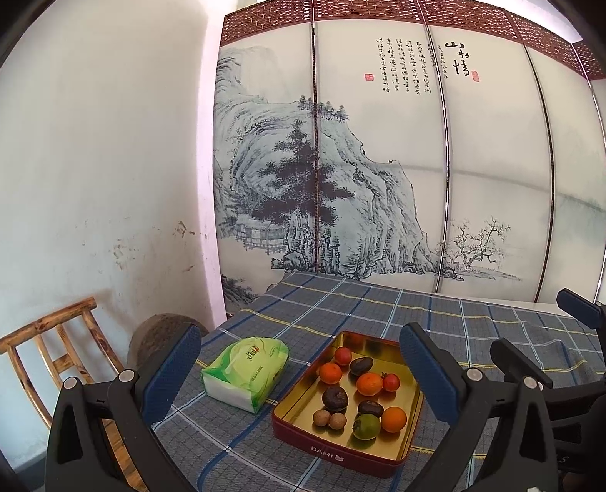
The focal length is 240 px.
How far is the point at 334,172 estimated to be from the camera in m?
0.85

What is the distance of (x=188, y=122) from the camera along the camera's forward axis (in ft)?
2.99

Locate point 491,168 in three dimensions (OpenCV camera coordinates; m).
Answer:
(0.694, -0.294, 0.637)

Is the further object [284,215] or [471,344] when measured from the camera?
[284,215]

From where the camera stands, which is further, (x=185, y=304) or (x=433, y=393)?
(x=185, y=304)

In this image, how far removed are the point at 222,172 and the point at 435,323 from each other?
999 mm

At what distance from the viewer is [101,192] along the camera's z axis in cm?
60.0

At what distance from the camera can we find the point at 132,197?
28.82 inches

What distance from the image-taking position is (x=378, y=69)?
0.70 meters

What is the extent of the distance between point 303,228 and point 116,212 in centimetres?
74.2

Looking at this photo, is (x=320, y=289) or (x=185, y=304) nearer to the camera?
(x=320, y=289)

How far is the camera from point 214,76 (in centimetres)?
88.9

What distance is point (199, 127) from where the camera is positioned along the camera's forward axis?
0.97 metres

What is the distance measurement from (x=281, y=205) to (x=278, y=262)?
24.2cm

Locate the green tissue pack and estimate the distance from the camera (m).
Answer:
(245, 373), 0.299 m

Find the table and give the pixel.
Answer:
(378, 302)

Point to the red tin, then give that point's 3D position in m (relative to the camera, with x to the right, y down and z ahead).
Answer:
(332,449), at (0.034, 0.228, 0.192)

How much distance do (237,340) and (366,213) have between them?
0.62 m

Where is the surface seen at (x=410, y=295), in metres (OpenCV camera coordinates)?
(0.339, 0.155, 0.685)

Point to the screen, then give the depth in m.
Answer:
[378, 167], 0.796 m

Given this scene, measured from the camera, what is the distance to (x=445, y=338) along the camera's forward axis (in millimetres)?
451
